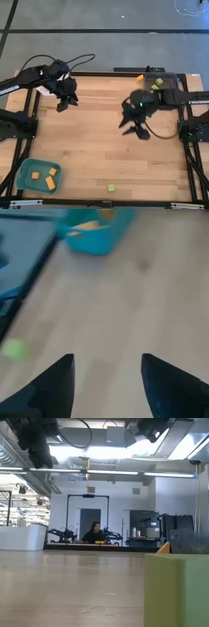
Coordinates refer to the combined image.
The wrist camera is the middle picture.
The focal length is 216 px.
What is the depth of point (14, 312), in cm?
45.3
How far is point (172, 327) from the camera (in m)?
0.363
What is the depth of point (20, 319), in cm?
44.4
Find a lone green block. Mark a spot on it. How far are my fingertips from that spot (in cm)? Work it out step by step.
Where the fingertips would meet: pixel (111, 364), depth ≈ 10.9 cm
Lone green block: pixel (14, 348), depth ≈ 37.8 cm
Ahead = object depth - fingertip depth = 37.8 - 10.9 = 26.9 cm
Right of the fingertips ≈ -14.4 cm
Down from the fingertips ≈ 1.8 cm
Distance = sqrt(ahead^2 + right^2 + down^2) = sqrt(26.9^2 + (-14.4)^2 + 1.8^2) = 30.6 cm
